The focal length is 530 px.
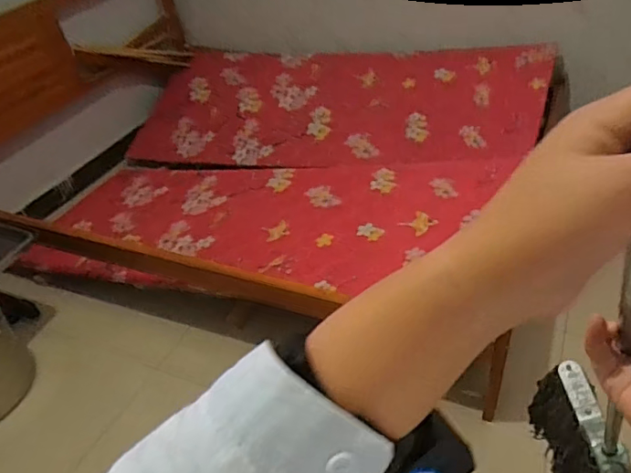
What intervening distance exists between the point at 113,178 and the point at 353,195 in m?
1.05

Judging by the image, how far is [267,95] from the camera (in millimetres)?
2289

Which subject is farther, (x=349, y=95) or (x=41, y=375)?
(x=349, y=95)

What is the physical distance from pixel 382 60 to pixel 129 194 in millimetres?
1142

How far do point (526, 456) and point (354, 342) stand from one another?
1249 millimetres

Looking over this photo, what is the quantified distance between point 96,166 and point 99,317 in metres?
1.00

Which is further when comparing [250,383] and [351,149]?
[351,149]

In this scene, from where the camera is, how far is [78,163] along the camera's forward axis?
2.31 meters

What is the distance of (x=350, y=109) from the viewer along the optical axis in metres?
2.11

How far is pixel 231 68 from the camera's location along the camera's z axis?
7.866 ft

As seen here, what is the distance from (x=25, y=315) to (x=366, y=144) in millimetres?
1208

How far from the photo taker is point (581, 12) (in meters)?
2.03

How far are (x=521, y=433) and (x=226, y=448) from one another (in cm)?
127.6

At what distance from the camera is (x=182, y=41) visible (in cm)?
249.9

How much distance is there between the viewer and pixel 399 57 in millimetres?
2132

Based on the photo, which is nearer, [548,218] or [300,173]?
[548,218]

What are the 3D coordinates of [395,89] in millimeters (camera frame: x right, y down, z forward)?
(322, -579, 2076)

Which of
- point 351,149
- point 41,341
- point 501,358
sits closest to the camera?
point 501,358

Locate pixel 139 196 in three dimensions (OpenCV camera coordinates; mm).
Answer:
(-682, -157, 2129)

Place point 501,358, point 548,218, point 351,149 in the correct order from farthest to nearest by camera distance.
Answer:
point 351,149 → point 501,358 → point 548,218

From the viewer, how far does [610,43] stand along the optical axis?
204.1 cm

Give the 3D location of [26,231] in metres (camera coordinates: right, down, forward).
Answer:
(-0.769, -0.015, 1.478)

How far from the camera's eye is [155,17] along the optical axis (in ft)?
7.72
